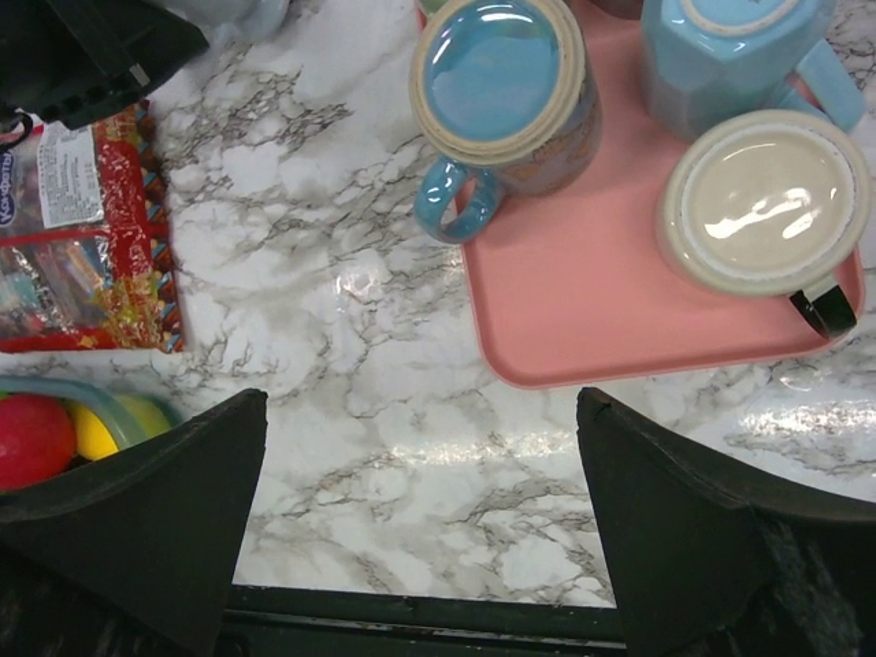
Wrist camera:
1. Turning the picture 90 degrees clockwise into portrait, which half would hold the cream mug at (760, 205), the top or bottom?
bottom
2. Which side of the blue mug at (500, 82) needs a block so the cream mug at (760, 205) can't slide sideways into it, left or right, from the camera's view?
right
